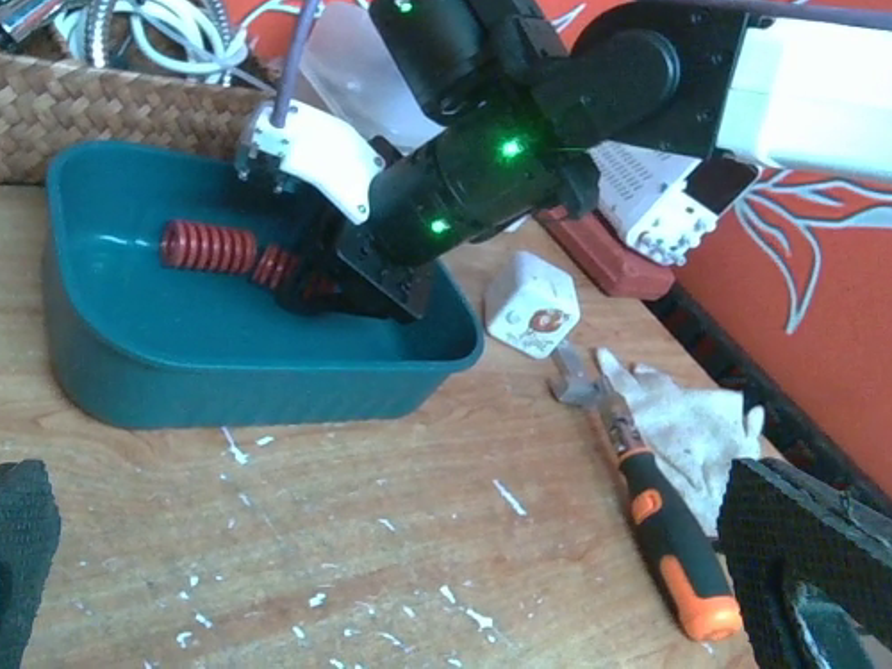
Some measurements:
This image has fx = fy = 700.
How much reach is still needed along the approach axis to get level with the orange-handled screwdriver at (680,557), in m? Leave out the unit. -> 0.222
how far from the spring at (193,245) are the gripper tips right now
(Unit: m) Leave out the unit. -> 0.341
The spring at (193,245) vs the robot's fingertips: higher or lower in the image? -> higher
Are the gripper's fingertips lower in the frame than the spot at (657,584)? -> no
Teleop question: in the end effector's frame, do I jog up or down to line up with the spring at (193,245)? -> down
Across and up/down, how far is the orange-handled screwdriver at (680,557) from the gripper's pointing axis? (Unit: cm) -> 17.5 right, then 27.1 down
